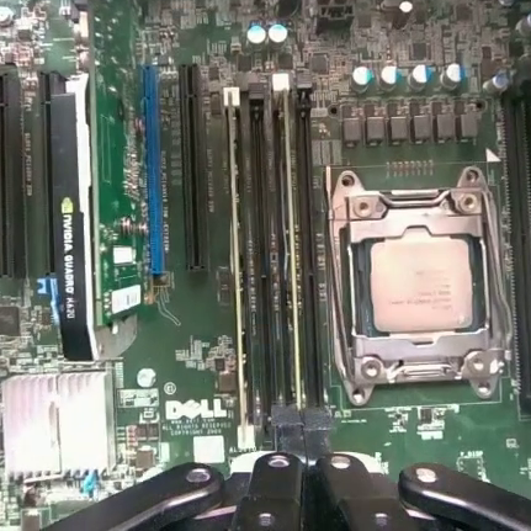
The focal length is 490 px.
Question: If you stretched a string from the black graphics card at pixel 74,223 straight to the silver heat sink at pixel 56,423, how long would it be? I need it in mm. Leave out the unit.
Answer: 104

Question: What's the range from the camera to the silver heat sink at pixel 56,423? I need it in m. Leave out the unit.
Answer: 0.204

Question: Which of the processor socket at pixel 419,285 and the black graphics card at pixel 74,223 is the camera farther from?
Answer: processor socket

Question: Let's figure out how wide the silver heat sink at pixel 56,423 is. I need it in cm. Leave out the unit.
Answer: 4.3

